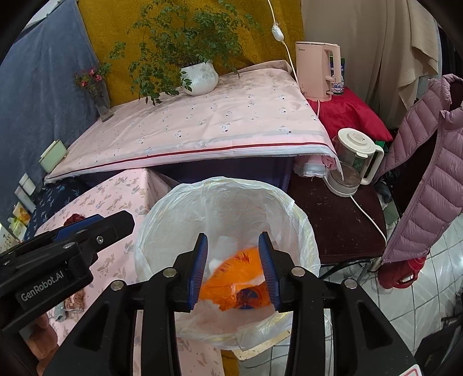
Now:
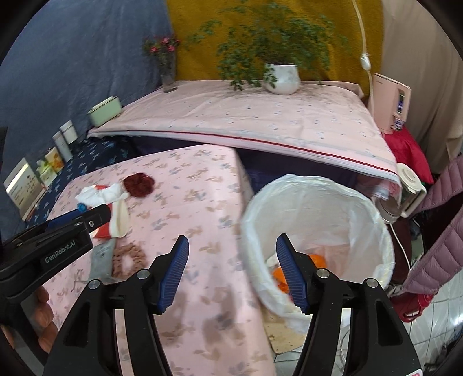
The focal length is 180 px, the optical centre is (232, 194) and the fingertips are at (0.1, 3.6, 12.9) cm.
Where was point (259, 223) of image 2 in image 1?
[159, 242]
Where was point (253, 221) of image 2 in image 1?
[143, 244]
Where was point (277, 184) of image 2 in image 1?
[167, 199]
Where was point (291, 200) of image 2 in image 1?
[194, 209]
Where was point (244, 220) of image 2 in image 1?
[136, 244]
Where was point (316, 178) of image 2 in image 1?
[213, 179]
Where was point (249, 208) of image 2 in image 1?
[141, 231]
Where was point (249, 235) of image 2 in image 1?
[138, 259]
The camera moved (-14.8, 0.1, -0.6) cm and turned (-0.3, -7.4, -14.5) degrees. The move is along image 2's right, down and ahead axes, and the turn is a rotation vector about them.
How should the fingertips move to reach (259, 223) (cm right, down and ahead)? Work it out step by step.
Same point in image 1: (159, 242)
Lens distortion: too large to triangulate
Estimated depth ≈ 28.6 cm
Right of the camera = (x - centre x) · depth / focal length = (259 - 232) · 28.6 / 180 = 4.3 cm
Down from the camera = (y - centre y) · depth / focal length = (223 - 194) · 28.6 / 180 = 4.6 cm
From the fingertips = (right, down, depth) - fingertips = (4.3, 4.6, 28.6) - (0.1, 3.6, 12.9) = (4.2, 1.0, 15.7) cm
Would the fingertips close on that exact spot? no
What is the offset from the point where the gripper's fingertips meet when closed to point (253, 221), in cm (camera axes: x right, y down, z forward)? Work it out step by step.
Same point in image 1: (143, 244)
Lens distortion: too large to triangulate
Estimated depth ≈ 26.2 cm
Right of the camera = (x - centre x) · depth / focal length = (253 - 232) · 26.2 / 180 = 3.1 cm
Down from the camera = (y - centre y) · depth / focal length = (221 - 194) · 26.2 / 180 = 3.9 cm
From the fingertips = (right, down, depth) - fingertips = (3.1, 3.9, 26.2) - (0.1, 3.6, 12.9) = (3.0, 0.3, 13.3) cm
Would the fingertips close on that exact spot? no
